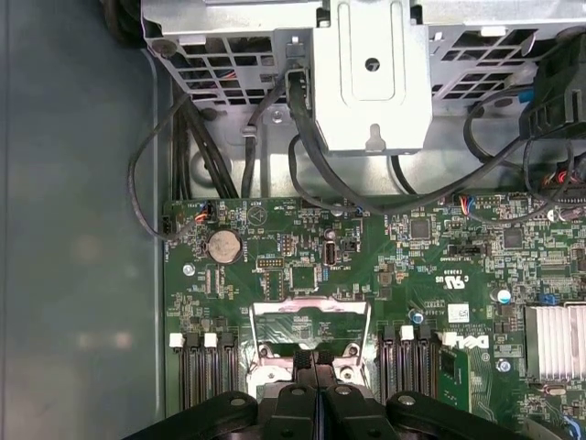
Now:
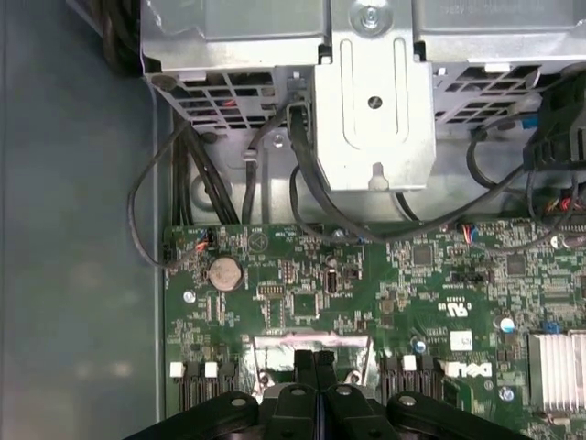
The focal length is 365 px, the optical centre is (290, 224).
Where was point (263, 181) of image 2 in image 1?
[262, 158]
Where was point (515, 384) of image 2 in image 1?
[512, 356]
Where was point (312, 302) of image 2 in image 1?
[311, 274]
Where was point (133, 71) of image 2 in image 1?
[133, 41]
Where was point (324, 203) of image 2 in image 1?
[323, 167]
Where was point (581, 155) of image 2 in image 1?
[576, 117]
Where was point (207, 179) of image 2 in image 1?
[207, 154]
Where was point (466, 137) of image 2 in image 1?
[463, 114]
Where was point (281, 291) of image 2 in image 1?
[280, 264]
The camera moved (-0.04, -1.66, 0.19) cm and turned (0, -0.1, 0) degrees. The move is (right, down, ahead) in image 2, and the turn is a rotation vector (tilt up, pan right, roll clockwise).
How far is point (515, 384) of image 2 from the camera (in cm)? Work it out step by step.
Same point in image 1: (512, 356)
Lens distortion: small
With the camera's turn undone = (512, 356) rotated by (0, 0.1, 0) degrees = (513, 356)
Parallax in y = 356 - 384 = -28 px
Pixels from centre = 356 - 224 = 132 px
Depth = (focal length × move down - pixels from centre × move ahead) / parallax = (365 × (-1.66) - 132 × 0.19) / (-28) = (-605.9 - 25.08) / (-28) = -630.98 / (-28) = 22.5 cm
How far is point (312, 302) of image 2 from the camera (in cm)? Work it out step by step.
Same point in image 1: (311, 274)
Lens distortion: small
With the camera's turn undone = (311, 274) rotated by (0, 0.1, 0) degrees = (312, 274)
Parallax in y = 274 - 302 = -28 px
Pixels from centre = 274 - 224 = 50 px
Depth = (focal length × move down - pixels from centre × move ahead) / parallax = (365 × (-1.66) - 50 × 0.19) / (-28) = (-605.9 - 9.5) / (-28) = -615.4 / (-28) = 22.0 cm
